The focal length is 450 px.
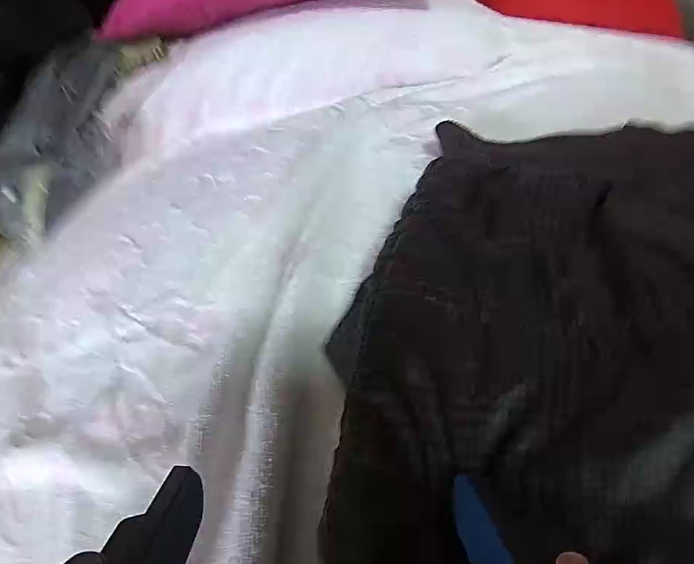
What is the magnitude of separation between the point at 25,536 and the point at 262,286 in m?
0.201

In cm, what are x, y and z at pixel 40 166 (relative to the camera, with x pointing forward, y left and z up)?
(40.3, 32.9, 14.1)

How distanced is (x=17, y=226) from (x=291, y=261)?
362 mm

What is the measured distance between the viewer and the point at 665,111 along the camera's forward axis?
0.317m

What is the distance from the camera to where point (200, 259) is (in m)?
0.284

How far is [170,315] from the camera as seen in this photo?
0.826 feet

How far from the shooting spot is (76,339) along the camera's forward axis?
0.879 ft

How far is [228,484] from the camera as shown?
0.168m

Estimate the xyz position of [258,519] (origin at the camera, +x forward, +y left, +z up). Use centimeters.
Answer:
(15.4, 3.4, -9.1)

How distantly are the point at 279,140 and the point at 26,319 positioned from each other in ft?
0.880

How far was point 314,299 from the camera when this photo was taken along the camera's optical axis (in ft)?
0.761

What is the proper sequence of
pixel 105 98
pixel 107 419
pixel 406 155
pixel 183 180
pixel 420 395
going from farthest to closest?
pixel 105 98 > pixel 183 180 > pixel 406 155 > pixel 107 419 > pixel 420 395

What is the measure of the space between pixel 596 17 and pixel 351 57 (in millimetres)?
451

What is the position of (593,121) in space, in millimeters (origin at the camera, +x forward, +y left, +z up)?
(312, -198, 137)

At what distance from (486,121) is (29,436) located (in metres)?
0.398

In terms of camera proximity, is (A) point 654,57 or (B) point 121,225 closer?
(B) point 121,225

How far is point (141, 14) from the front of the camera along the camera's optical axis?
0.442 metres

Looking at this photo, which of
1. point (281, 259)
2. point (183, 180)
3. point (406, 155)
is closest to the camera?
point (281, 259)

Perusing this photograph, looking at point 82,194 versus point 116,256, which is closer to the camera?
point 116,256

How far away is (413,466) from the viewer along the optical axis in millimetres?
120

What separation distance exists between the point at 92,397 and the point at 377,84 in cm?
40.5

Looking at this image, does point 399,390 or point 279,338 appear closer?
point 399,390

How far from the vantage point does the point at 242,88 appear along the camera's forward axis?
486 millimetres
